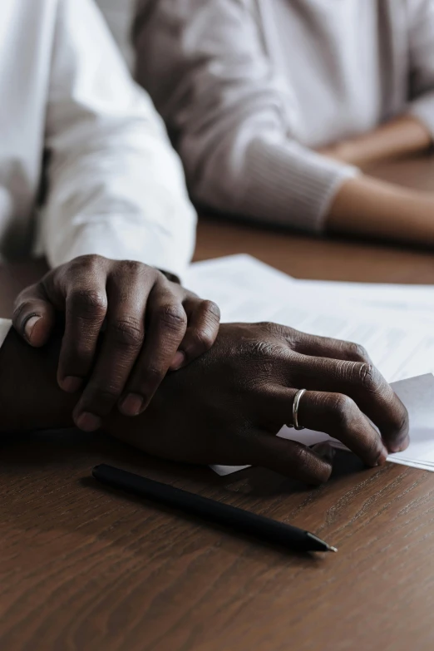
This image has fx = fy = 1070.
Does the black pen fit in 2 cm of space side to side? yep
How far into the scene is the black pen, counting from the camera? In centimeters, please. 54 cm
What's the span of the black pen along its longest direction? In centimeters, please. 13 cm
